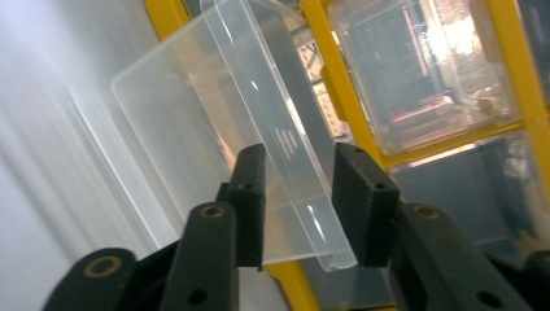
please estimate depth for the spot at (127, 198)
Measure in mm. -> 149mm.
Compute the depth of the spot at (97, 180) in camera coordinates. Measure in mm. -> 138mm.
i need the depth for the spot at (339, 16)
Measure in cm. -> 18.9cm.
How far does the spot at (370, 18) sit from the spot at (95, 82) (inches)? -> 6.9in.
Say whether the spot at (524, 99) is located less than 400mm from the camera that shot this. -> Yes.
